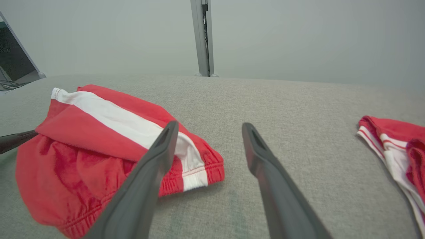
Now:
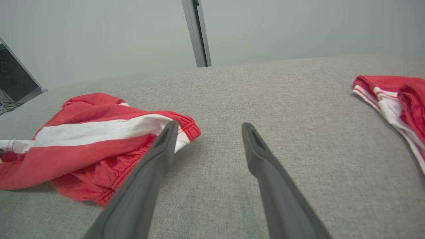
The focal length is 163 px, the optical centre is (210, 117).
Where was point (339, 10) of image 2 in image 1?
[350, 34]
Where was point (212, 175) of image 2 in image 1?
[189, 216]
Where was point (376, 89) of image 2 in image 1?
[383, 136]
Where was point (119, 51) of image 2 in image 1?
[121, 46]
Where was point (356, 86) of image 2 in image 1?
[361, 127]
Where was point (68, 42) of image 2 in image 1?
[71, 30]
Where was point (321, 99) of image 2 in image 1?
[322, 137]
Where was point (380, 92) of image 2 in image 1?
[387, 140]
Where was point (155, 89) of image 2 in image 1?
[148, 97]
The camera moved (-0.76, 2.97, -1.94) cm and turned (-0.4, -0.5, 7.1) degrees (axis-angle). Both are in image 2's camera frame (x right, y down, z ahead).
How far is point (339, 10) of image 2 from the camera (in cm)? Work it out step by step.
In image 1: (350, 34)
Lens distortion: too large to triangulate
Estimated depth ≈ 48.8 cm
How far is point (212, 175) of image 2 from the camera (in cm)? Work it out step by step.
In image 1: (189, 216)
Lens distortion: small
Without the rotation = (189, 216) rotated by (0.4, 0.5, -7.1) degrees = (203, 216)
Disparity in y = 216 - 175 = 41 px
Pixels from centre = 216 - 117 = 99 px
Depth = (focal length × move down - pixels from centre × move ahead) / disparity = (163 × 2.97 - 99 × (-1.94)) / 41 = (484.11 - (-192.06)) / 41 = 676.17 / 41 = 16.5 cm
